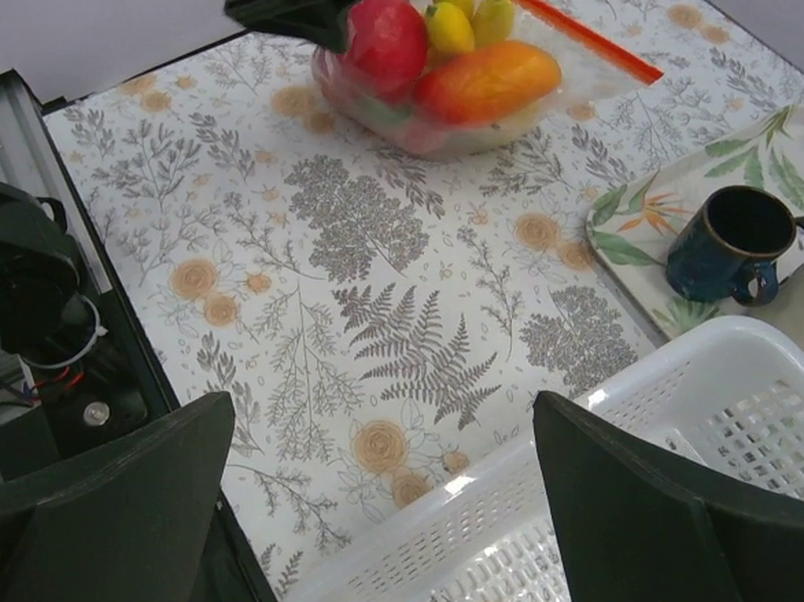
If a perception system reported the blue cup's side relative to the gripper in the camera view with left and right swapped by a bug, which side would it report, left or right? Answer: Left.
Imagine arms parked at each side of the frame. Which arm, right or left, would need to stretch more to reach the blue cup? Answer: Left.
